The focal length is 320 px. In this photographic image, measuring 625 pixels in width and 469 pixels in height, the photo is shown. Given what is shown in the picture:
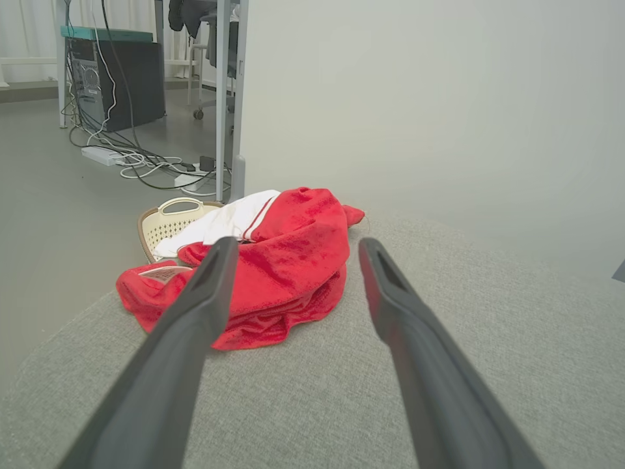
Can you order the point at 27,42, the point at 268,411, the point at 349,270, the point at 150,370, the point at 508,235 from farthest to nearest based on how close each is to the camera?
the point at 27,42 > the point at 508,235 > the point at 349,270 > the point at 268,411 > the point at 150,370

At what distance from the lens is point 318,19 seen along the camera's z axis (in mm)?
718

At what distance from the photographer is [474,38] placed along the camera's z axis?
2.009 ft

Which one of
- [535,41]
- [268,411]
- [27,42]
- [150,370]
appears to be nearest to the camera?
[150,370]

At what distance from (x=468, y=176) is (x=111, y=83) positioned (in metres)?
1.47

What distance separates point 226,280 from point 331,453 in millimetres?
160

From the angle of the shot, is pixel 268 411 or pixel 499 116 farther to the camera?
pixel 499 116

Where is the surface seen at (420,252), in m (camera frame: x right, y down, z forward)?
(0.131, 0.021, 0.388)

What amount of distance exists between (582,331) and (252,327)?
30.5cm

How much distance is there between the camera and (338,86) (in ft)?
2.49

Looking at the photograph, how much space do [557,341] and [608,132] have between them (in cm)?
54.1

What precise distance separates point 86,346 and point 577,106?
83.1 cm

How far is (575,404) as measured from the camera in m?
0.23

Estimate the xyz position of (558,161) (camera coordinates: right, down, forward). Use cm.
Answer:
(50.1, -14.9, 63.6)

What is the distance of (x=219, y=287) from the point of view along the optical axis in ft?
0.27

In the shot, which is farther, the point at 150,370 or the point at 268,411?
the point at 268,411

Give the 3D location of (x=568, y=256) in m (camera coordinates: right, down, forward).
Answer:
(0.563, 0.050, 0.694)

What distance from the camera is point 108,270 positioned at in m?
0.75

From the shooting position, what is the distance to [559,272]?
1.281ft

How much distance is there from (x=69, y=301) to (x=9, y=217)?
0.45 m

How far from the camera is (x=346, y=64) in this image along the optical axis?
0.73m

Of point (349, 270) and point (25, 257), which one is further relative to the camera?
point (25, 257)

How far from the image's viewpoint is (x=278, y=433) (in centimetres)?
19.7
